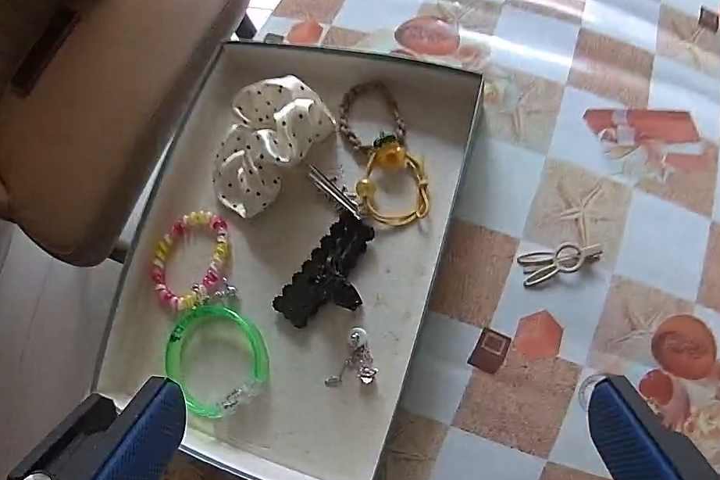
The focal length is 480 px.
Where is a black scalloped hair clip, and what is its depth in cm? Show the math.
Position in the image: (322, 281)
Edges: (298, 327), (373, 229)
Apparent span = √((373 − 298)² + (327 − 229)²) = 123 px
True span ≈ 7.9 cm
Depth = focal length × true span ÷ apparent span = 480 × 7.9 ÷ 123 = 30.8 cm
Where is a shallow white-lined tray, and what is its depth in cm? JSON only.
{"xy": [309, 440], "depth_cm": 28.9}
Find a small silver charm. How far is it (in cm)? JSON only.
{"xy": [361, 359], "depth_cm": 29.8}
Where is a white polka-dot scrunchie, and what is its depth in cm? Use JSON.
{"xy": [283, 119], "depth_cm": 28.8}
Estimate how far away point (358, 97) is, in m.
0.342
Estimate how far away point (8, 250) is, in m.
1.063
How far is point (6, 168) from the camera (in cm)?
57.1
